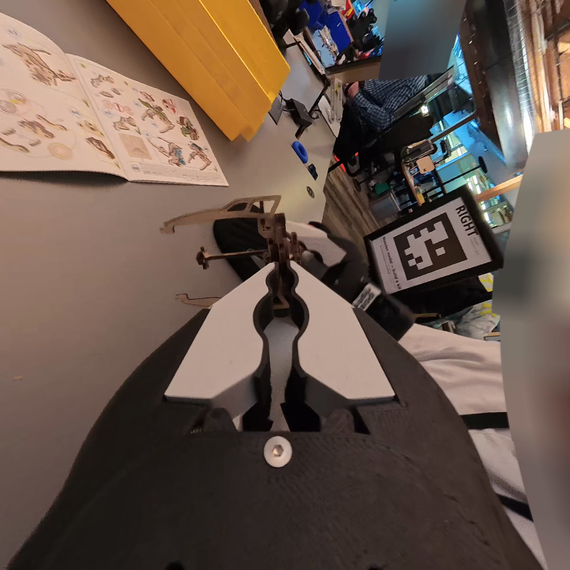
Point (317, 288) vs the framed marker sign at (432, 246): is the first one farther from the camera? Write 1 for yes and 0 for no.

0

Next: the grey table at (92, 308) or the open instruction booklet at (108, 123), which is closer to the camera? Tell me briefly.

Should be the grey table.

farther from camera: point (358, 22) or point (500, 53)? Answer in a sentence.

That would be point (500, 53).

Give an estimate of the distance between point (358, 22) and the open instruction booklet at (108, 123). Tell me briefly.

roughly 4.001 metres

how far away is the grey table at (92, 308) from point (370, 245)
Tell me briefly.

approx 0.774 metres

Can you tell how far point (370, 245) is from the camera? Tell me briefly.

Roughly 0.810 metres from the viewpoint.

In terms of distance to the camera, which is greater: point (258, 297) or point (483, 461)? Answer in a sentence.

It would be point (483, 461).

